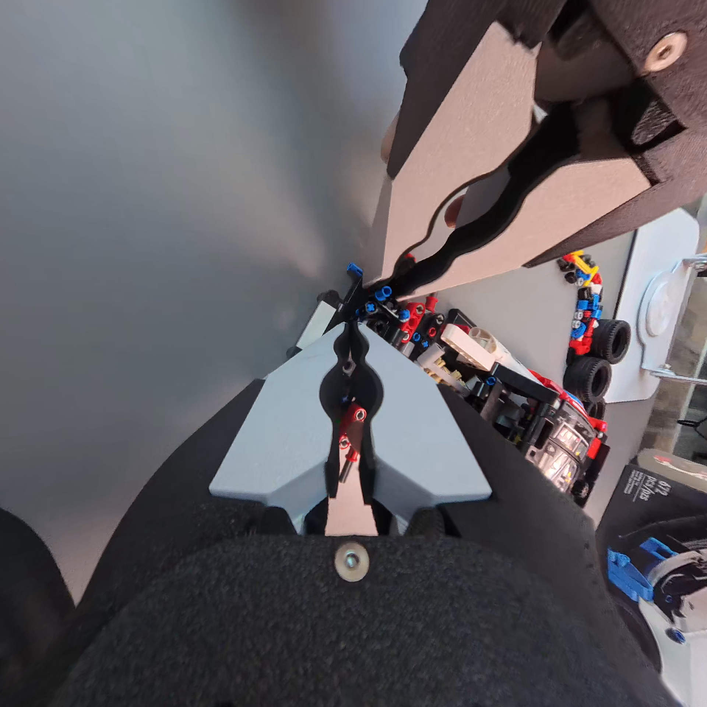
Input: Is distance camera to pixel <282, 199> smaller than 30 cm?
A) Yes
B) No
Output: A
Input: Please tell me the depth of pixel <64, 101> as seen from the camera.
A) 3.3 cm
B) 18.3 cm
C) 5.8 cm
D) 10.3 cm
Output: D
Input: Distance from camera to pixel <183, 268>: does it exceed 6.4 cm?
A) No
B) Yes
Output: B
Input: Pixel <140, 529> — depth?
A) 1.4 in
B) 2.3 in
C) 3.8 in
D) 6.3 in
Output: B
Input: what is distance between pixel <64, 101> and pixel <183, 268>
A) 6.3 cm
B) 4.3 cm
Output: A
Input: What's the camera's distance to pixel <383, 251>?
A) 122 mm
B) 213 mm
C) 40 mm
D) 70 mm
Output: A
